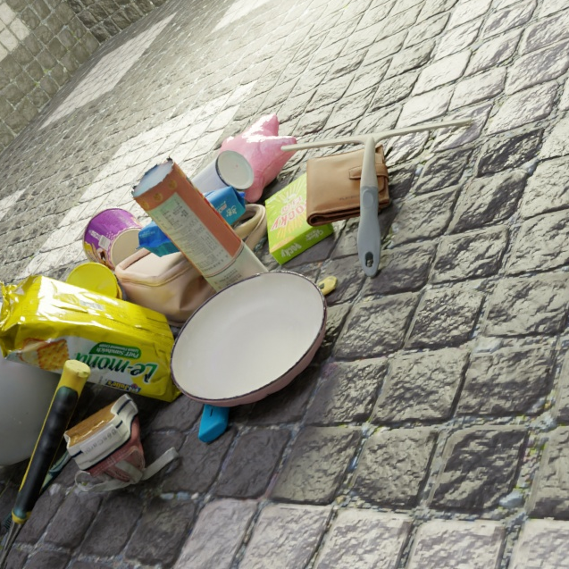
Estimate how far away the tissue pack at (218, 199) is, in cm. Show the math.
Opposite edges: (138, 246), (243, 195)
Actual size parallel to the image plane ≈ 15.8 cm
Size in the image = sqrt((243 - 138)^2 + (246 - 195)^2) = 117 px
Focal length ≈ 820 px
Distance = focal length * actual size / size in the image = 820 * 15.8 / 117 = 110.7 cm
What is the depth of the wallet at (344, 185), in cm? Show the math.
Opposite edges: (305, 196), (388, 180)
Actual size parallel to the image plane ≈ 10.9 cm
Size in the image = sqrt((388 - 305)^2 + (196 - 180)^2) = 85 px
Distance = focal length * actual size / size in the image = 820 * 10.9 / 85 = 105.2 cm
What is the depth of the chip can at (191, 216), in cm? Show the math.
Opposite edges: (147, 170), (243, 279)
Actual size parallel to the image plane ≈ 17.9 cm
Size in the image = sqrt((243 - 147)^2 + (279 - 170)^2) = 145 px
Distance = focal length * actual size / size in the image = 820 * 17.9 / 145 = 101.2 cm
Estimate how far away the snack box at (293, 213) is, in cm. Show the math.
Opposite edges: (273, 258), (331, 224)
Actual size parallel to the image plane ≈ 9.1 cm
Size in the image = sqrt((331 - 273)^2 + (258 - 224)^2) = 67 px
Distance = focal length * actual size / size in the image = 820 * 9.1 / 67 = 111.4 cm
